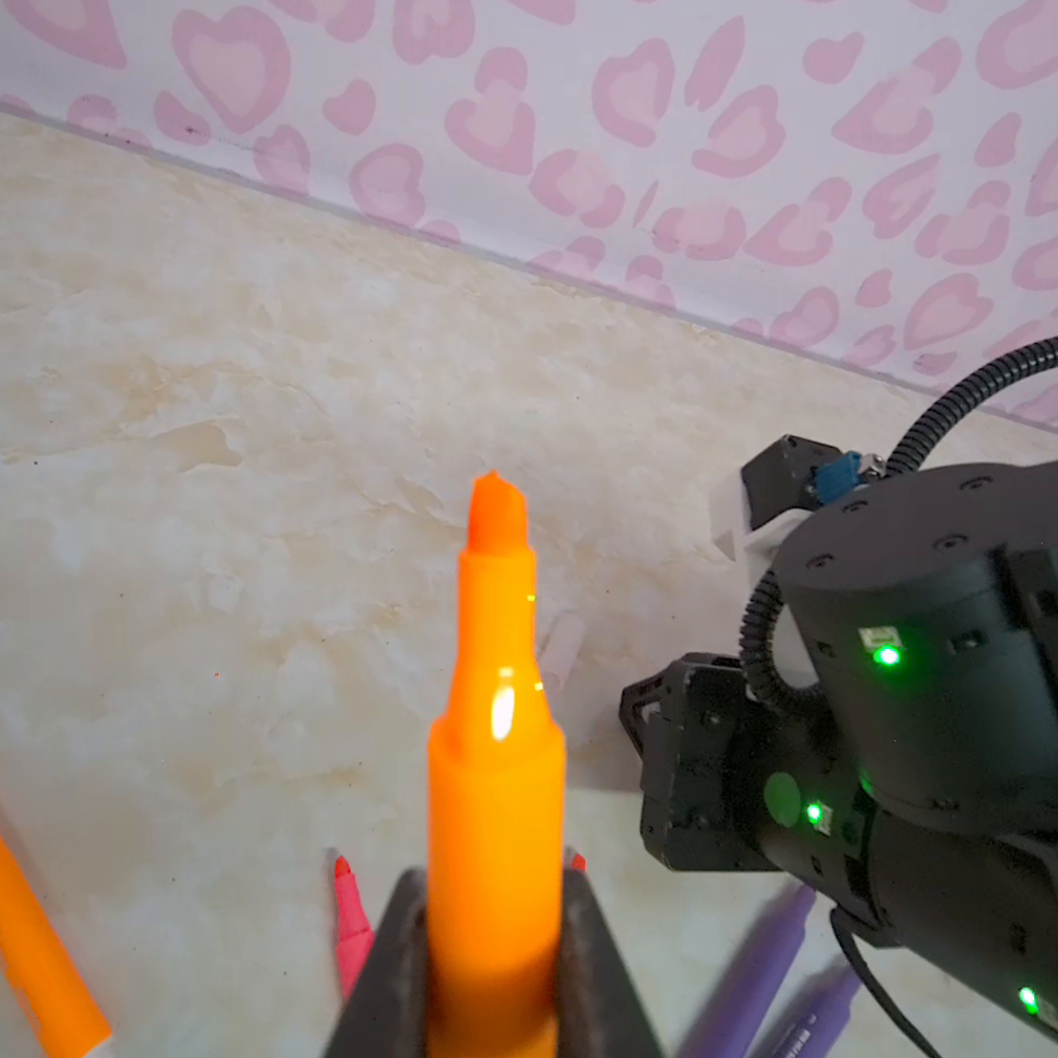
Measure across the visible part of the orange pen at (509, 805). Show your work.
Physical size ≈ 1.3 cm
Opposite edges: (430, 805), (563, 806)
Size in pixels = √((563 - 430)² + (806 - 805)²) = 133 px
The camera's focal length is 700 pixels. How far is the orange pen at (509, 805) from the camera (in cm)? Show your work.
Distance = focal length × physical size / size in pixels = 700 × 1.3 / 133 = 6.8 cm
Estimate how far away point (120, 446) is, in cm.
33.9
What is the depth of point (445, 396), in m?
0.433
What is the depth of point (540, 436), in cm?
44.2
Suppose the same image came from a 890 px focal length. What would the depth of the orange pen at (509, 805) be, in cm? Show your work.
Distance = focal length × physical size / size in pixels = 890 × 1.3 / 133 = 8.7 cm
